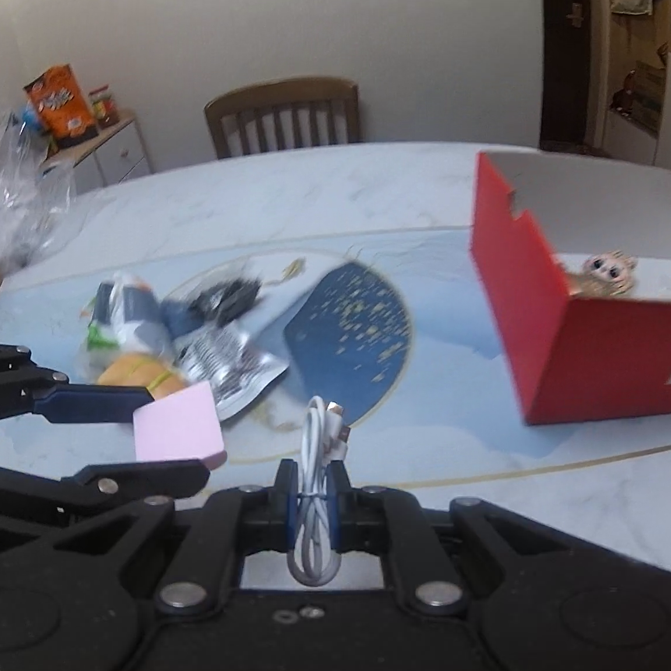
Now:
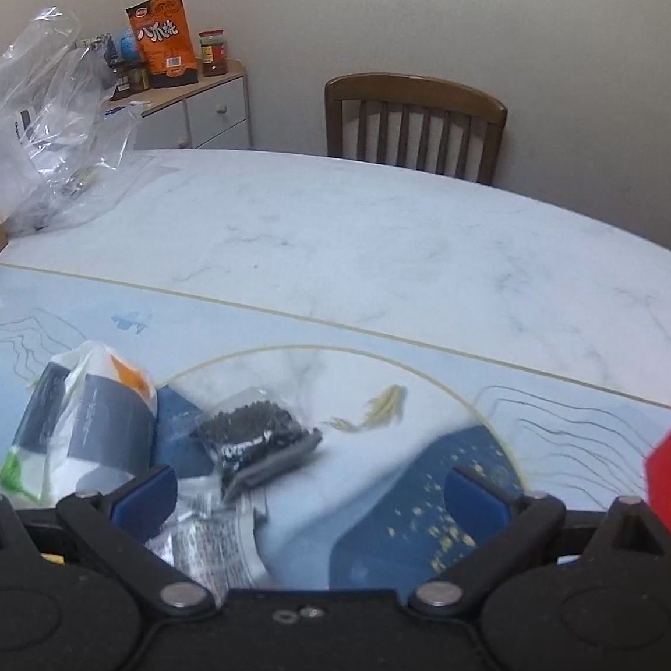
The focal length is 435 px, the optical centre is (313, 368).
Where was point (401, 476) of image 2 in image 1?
[312, 293]
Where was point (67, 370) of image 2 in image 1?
[110, 286]
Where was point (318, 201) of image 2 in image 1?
[224, 187]
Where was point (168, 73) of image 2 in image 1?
[72, 133]
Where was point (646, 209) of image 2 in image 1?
[502, 128]
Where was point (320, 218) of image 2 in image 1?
[228, 196]
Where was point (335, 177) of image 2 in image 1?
[234, 169]
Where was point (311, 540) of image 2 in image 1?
[271, 332]
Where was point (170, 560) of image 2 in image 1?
[195, 358]
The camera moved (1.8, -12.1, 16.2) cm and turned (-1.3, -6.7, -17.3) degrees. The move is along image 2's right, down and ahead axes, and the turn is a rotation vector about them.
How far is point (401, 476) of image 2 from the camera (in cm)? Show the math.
Same point in image 1: (312, 293)
Lens distortion: small
Without the rotation = (312, 293) rotated by (1.3, 6.7, 17.3) degrees = (387, 293)
Parallax in y = 293 − 476 = -183 px
Pixels from centre = 293 − 368 = -75 px
Depth = (focal length × move down − pixels from centre × move ahead) ÷ parallax = (435 × (-12.1) − (-75) × 16.2) ÷ (-183) = (-5263.5 − (-1215)) ÷ (-183) = -4048.5 ÷ (-183) = 22.1 cm
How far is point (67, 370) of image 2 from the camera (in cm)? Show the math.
Same point in image 1: (110, 286)
Lens distortion: too large to triangulate
Depth by eye ≈ 18.8 cm
